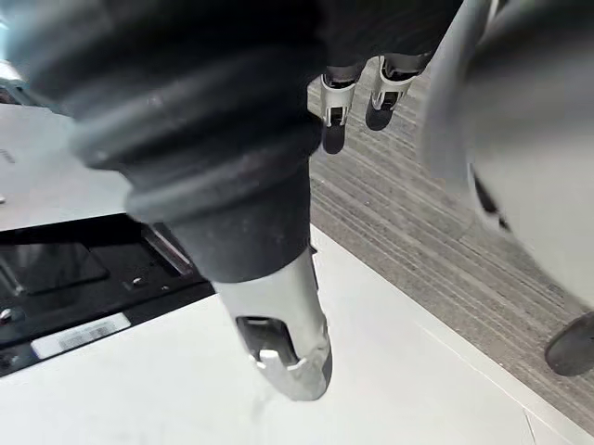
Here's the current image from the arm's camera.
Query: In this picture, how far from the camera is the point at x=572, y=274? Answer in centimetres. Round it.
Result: 11 centimetres.
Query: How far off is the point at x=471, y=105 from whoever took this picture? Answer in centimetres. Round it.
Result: Around 10 centimetres.
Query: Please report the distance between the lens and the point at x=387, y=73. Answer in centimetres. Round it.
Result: 13 centimetres.
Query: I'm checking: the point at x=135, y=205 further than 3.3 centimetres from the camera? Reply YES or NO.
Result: YES
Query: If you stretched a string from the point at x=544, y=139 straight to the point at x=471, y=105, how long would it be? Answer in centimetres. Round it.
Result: roughly 3 centimetres
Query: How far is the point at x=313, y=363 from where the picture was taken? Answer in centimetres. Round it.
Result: 8 centimetres.
